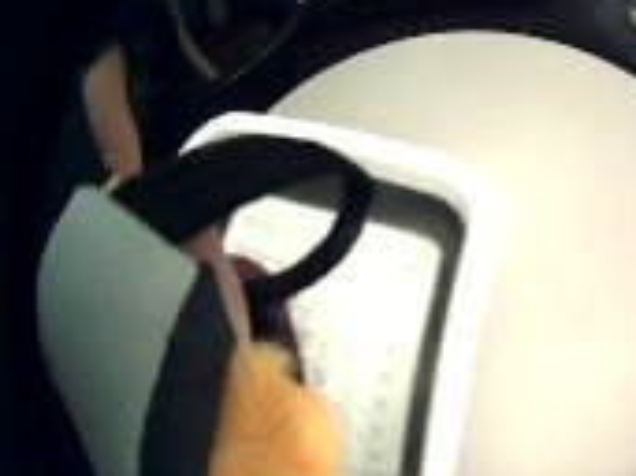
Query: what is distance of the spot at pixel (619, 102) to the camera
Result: The scene depth at the spot at pixel (619, 102) is 29.7 cm.
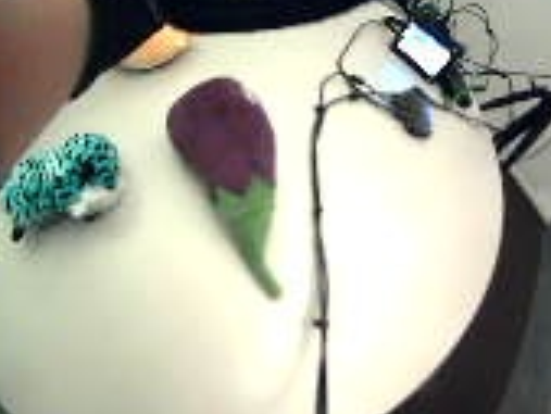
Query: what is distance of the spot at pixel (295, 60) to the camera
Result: The scene depth at the spot at pixel (295, 60) is 40.6 cm.
